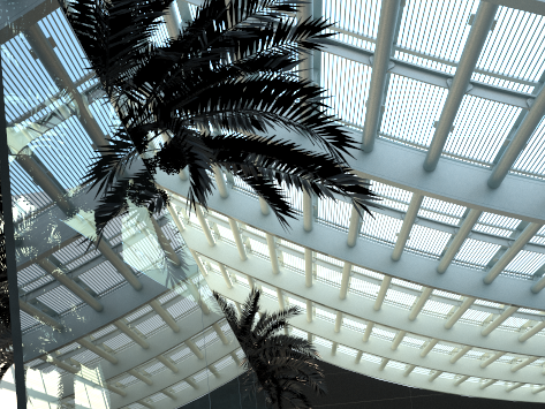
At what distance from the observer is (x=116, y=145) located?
3530mm

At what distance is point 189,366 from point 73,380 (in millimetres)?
2602

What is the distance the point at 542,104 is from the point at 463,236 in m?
6.21

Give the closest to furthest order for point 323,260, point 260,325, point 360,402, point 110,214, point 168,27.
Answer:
point 110,214
point 168,27
point 323,260
point 260,325
point 360,402

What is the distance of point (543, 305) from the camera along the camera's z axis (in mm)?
20868

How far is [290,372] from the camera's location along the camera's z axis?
129 feet

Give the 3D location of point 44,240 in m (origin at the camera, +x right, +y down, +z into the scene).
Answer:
(-0.52, 0.08, 2.29)

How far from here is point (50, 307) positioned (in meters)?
2.25

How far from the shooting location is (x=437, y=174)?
15.4 m

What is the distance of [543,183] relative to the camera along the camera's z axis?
1527 cm

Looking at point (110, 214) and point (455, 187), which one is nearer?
point (110, 214)

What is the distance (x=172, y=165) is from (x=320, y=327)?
24165mm

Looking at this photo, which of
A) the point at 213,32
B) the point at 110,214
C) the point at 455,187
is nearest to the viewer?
the point at 110,214

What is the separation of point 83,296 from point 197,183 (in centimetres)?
543

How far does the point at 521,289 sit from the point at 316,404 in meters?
19.2

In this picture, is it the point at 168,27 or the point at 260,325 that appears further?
the point at 260,325

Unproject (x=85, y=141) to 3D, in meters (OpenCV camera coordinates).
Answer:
(-0.54, -0.18, 2.96)

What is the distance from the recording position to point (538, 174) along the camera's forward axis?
15379mm

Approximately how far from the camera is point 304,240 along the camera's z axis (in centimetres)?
2144

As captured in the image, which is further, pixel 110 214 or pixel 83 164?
pixel 110 214

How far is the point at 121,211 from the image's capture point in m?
3.45

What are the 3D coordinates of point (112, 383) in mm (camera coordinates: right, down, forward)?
(-465, 514, 2870)

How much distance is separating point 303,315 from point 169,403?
29369 mm
